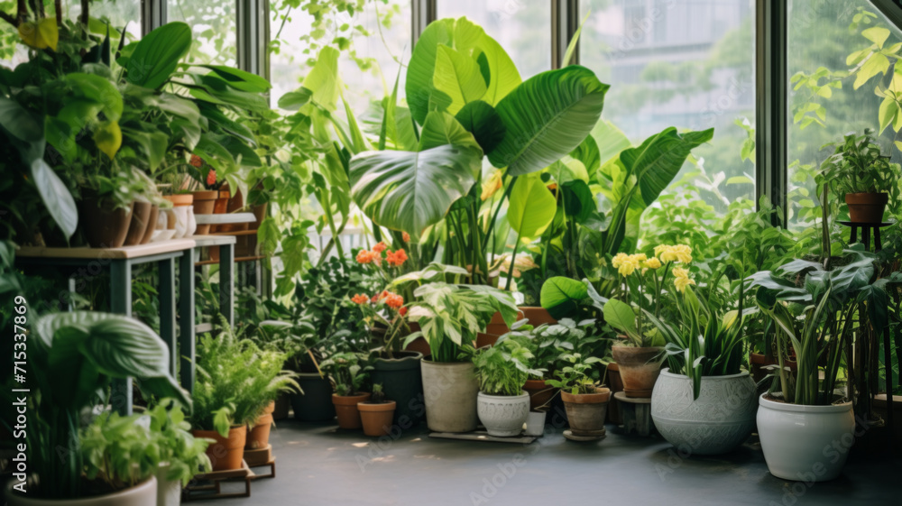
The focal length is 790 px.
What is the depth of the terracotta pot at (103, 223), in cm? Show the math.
Endpoints: (81, 216), (131, 216)
Physical size ~ 13.1 cm
Size in pixels = 131 - 81 = 50 px
Distance from the camera = focal length * physical size / size in pixels = 790 * 13.1 / 50 = 207.0 cm
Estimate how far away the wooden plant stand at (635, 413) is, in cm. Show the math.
Endpoints: (614, 393), (648, 435)
Physical size ~ 22.8 cm
Size in pixels = sqrt((648 - 614)**2 + (435 - 393)**2) = 54 px
Distance from the camera = focal length * physical size / size in pixels = 790 * 22.8 / 54 = 333.6 cm
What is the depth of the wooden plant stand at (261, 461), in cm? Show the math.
Endpoints: (257, 449), (263, 478)
Physical size ~ 10.7 cm
Size in pixels = sqrt((263 - 257)**2 + (478 - 449)**2) = 30 px
Distance from the camera = focal length * physical size / size in pixels = 790 * 10.7 / 30 = 281.8 cm
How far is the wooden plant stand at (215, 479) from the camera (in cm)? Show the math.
Endpoints: (182, 490), (250, 486)
Physical size ~ 22.2 cm
Size in pixels = sqrt((250 - 182)**2 + (490 - 486)**2) = 68 px
Distance from the camera = focal length * physical size / size in pixels = 790 * 22.2 / 68 = 257.9 cm
